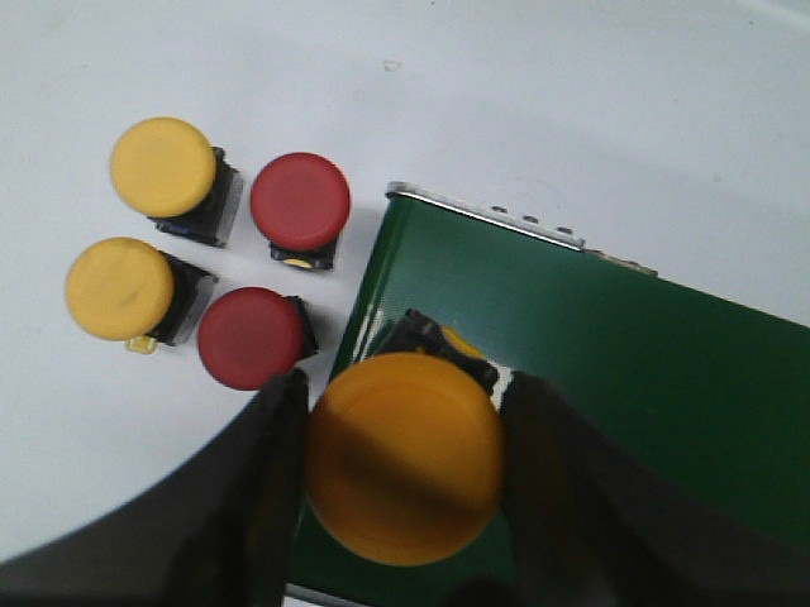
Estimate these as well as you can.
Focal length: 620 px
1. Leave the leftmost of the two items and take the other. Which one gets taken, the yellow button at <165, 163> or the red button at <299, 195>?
the red button
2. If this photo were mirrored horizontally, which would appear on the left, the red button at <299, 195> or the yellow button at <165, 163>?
the red button
